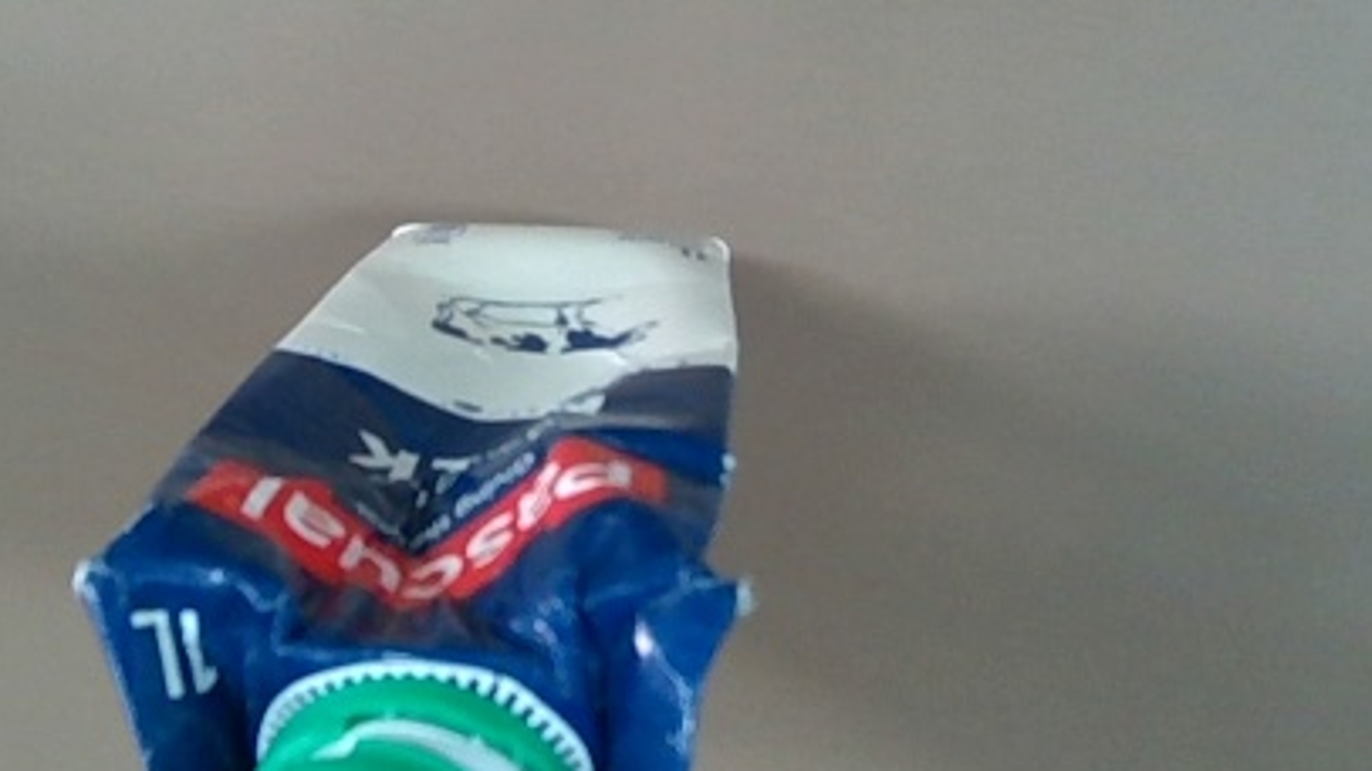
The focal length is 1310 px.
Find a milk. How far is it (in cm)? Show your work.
Position in the image: (441, 600)
Edge pixels: (116, 681), (704, 681)
Apparent span = 704 - 116 = 588 px
True span ≈ 5.4 cm
Depth = focal length · true span / apparent span = 1310 · 5.4 / 588 = 12.0 cm
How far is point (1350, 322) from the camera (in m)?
0.32
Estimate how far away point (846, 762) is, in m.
0.36
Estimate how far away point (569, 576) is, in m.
0.12
